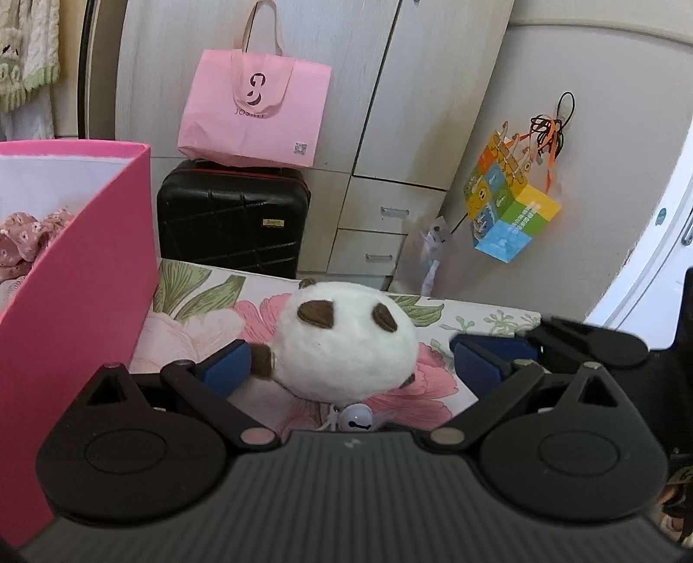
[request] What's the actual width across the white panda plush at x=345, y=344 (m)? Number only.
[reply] 0.077
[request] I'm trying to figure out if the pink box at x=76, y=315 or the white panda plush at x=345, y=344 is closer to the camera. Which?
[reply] pink box
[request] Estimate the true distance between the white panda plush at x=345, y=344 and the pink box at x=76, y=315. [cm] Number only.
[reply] 12.5
